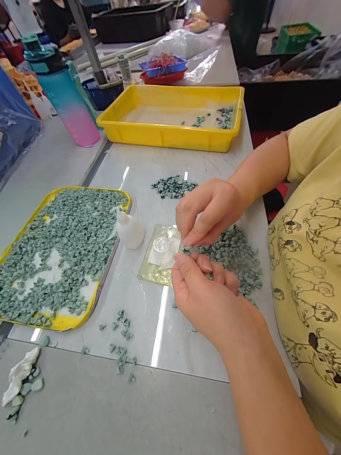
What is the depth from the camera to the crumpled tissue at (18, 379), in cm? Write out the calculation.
Opposite edges: (37, 346), (2, 406)
Physical span parallel to the image plane ≈ 8.8 cm
Span in the image = √((37 − 2)² + (406 − 346)²) = 69 px
Focal length ≈ 160 px
Depth = focal length × physical span / span in the image = 160 × 8.8 / 69 = 20.4 cm
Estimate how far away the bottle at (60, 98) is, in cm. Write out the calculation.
Opposite edges: (30, 35), (94, 144)
Physical span parallel to the image plane ≈ 32.4 cm
Span in the image = √((94 − 30)² + (144 − 35)²) = 126 px
Depth = focal length × physical span / span in the image = 160 × 32.4 / 126 = 41.1 cm
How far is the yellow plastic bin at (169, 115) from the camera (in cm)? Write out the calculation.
Opposite edges: (97, 118), (240, 121)
Physical span parallel to the image plane ≈ 41.8 cm
Span in the image = √((240 − 97)² + (121 − 118)²) = 143 px
Depth = focal length × physical span / span in the image = 160 × 41.8 / 143 = 46.8 cm
